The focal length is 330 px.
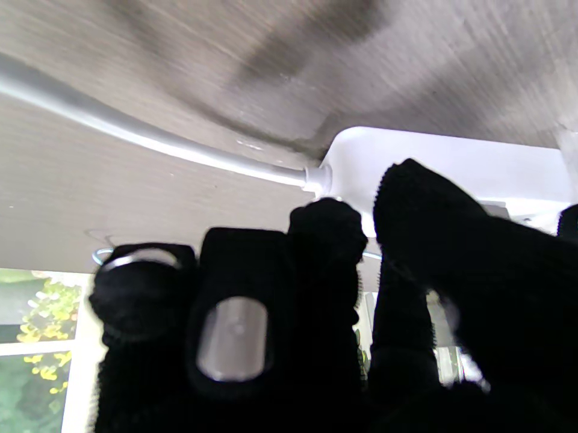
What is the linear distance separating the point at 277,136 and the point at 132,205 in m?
0.105

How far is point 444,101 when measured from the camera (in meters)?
0.114

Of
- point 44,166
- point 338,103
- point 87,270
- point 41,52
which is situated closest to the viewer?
point 41,52

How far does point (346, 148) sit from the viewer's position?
0.127 metres

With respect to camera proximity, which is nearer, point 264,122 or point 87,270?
point 264,122

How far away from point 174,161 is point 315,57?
0.262 feet

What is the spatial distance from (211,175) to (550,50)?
0.436 feet

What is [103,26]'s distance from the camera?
79mm

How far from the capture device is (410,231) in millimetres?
78

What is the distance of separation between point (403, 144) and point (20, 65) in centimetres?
12.6

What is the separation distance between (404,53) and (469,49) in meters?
0.018

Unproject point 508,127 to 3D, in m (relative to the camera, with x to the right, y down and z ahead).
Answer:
(0.087, -0.035, 0.132)

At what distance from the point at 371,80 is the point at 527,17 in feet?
0.133

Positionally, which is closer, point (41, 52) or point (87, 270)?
point (41, 52)

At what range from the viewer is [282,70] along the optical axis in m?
0.097

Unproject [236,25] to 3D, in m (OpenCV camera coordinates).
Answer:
(-0.013, -0.048, 0.081)

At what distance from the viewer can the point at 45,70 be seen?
0.091 m

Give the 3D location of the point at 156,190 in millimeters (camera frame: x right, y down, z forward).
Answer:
(-70, -14, 171)

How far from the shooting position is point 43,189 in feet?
0.529

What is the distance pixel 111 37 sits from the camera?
3.23 inches

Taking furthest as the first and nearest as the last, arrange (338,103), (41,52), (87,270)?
(87,270), (338,103), (41,52)

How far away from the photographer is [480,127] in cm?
13.1

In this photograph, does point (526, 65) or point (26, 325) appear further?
point (26, 325)
